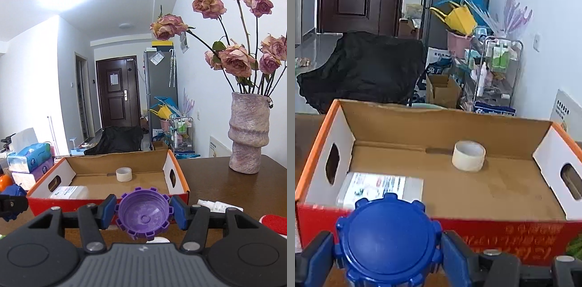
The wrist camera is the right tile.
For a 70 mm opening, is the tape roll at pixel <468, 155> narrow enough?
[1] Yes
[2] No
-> 1
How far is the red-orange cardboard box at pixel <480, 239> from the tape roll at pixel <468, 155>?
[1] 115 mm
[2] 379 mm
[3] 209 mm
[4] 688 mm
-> 3
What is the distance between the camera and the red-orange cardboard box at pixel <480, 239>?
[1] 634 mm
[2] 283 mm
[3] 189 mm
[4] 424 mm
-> 2
